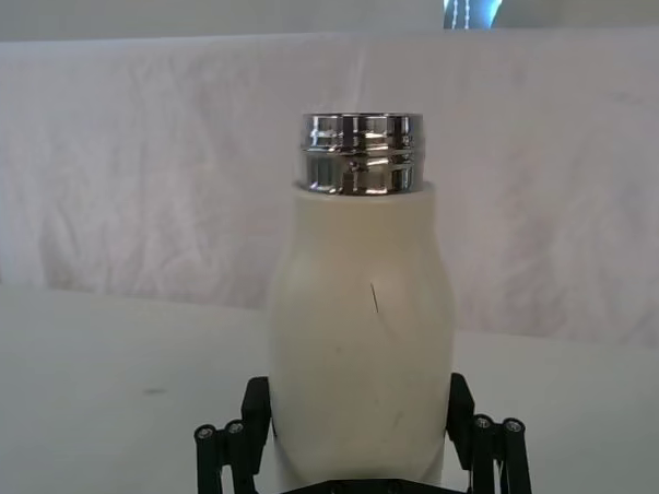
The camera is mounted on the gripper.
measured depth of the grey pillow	No grey pillow visible.
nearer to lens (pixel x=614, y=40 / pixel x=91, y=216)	Pixel x=614, y=40.
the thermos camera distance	12.9 centimetres.
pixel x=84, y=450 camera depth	30.1 centimetres.
